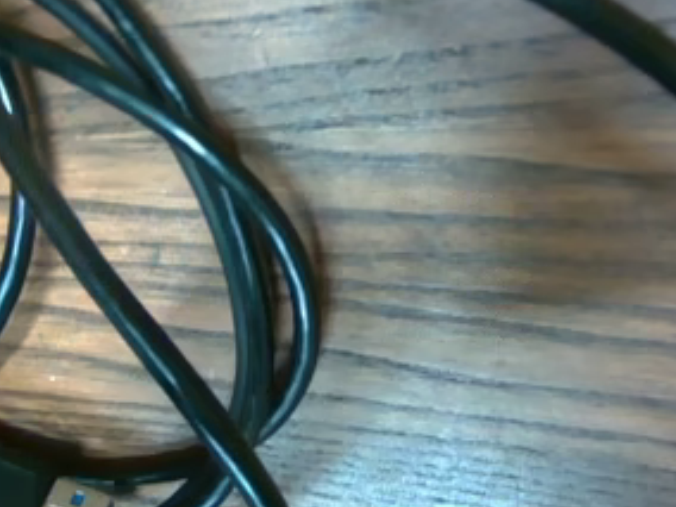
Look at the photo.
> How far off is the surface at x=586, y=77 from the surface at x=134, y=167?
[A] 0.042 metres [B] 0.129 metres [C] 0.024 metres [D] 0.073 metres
[D] 0.073 metres
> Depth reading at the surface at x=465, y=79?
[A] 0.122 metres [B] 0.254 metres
[A] 0.122 metres
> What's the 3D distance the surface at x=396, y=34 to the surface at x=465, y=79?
0.012 metres
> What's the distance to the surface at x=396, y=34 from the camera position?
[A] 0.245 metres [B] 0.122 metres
[B] 0.122 metres
